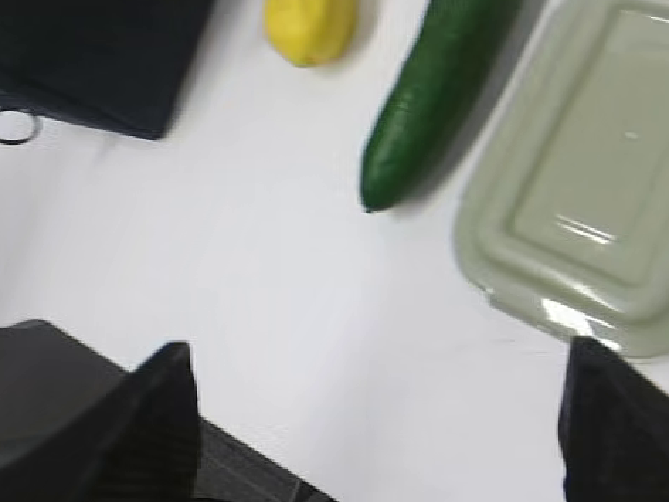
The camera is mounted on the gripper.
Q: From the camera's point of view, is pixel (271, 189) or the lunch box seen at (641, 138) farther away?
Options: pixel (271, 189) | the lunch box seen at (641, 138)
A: pixel (271, 189)
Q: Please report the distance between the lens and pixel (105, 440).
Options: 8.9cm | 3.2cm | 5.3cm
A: 8.9cm
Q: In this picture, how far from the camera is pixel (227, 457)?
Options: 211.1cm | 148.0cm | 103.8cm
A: 148.0cm
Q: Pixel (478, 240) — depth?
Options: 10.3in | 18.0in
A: 10.3in
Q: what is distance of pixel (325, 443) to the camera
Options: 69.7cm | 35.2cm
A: 35.2cm
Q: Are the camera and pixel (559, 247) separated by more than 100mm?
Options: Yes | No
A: Yes
